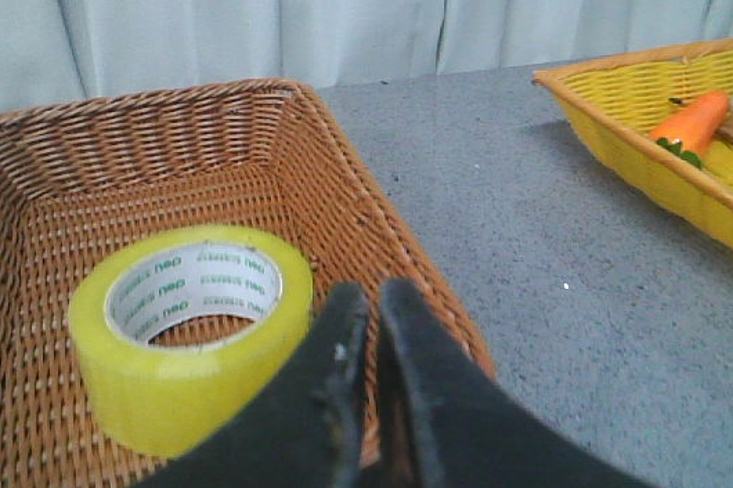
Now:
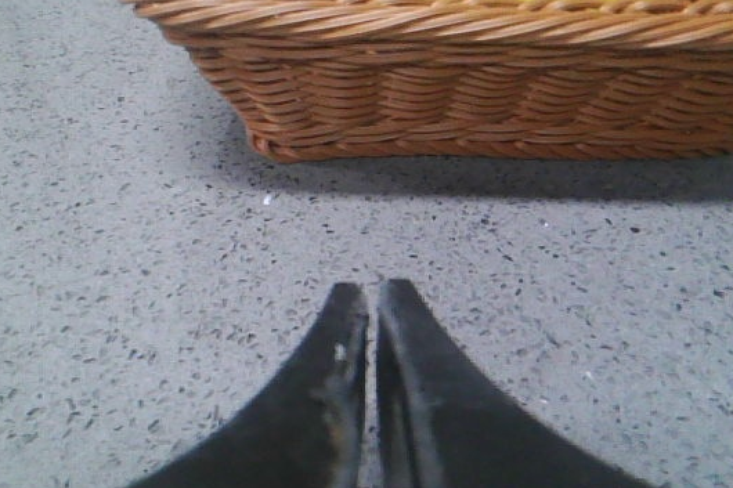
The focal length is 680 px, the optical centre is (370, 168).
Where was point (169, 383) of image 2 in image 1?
out of view
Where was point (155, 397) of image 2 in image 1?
out of view
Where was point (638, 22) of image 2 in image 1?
out of view
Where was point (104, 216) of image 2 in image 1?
out of view
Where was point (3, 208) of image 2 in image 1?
out of view
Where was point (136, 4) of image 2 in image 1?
out of view
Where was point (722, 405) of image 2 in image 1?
out of view
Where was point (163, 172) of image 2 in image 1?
out of view
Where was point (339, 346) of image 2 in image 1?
on the gripper
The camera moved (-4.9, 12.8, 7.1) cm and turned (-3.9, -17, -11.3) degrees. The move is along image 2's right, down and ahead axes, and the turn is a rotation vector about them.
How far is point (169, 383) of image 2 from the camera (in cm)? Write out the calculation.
Same point in image 1: out of view, so can't triangulate
Estimated depth ≈ 16.4 cm
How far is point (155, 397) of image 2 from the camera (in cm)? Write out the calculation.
Same point in image 1: out of view, so can't triangulate
Estimated depth ≈ 16.1 cm
